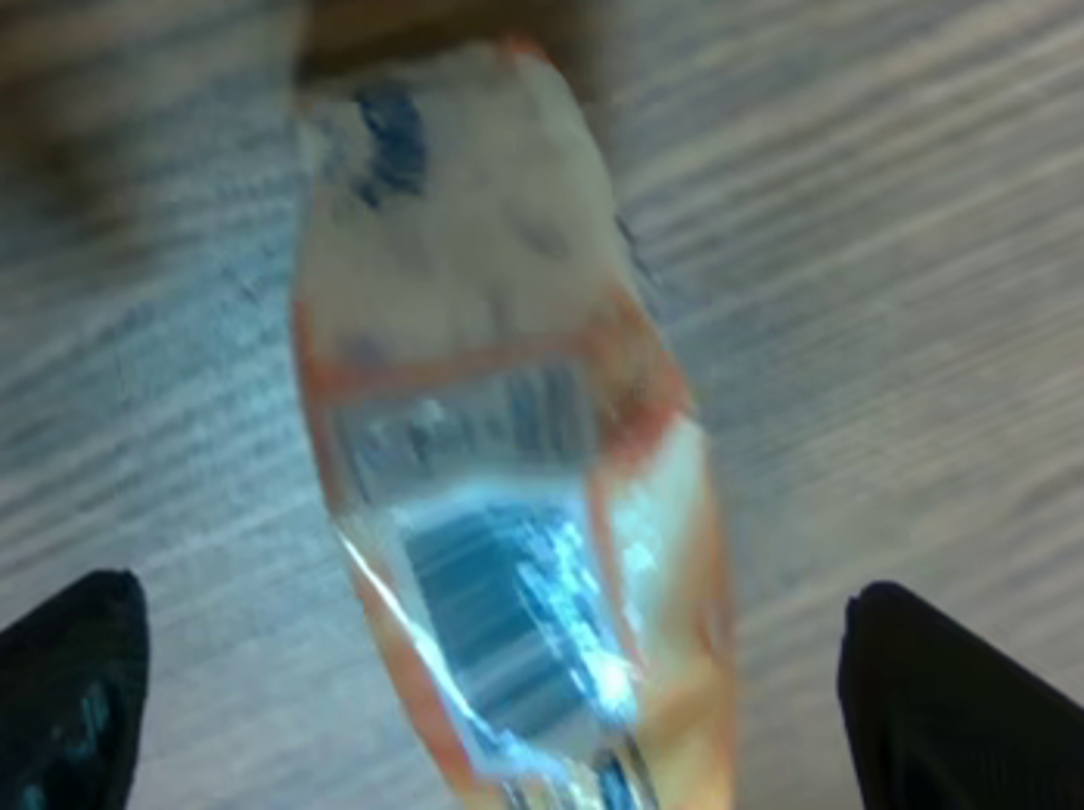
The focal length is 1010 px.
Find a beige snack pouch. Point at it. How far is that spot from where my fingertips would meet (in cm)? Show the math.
Where the fingertips would meet: pixel (501, 629), depth ≈ 9.5 cm
Beige snack pouch: pixel (507, 439), depth ≈ 7.7 cm
Ahead = object depth - fingertip depth = 7.7 - 9.5 = -1.8 cm
Right of the fingertips ≈ 0.1 cm
Down from the fingertips ≈ -2.1 cm
Total distance = sqrt(ahead^2 + right^2 + down^2) = sqrt((-1.8)^2 + 0.1^2 + (-2.1)^2) = 2.8 cm
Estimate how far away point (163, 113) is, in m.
0.107
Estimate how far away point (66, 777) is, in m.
0.082
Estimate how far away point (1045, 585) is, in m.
0.182
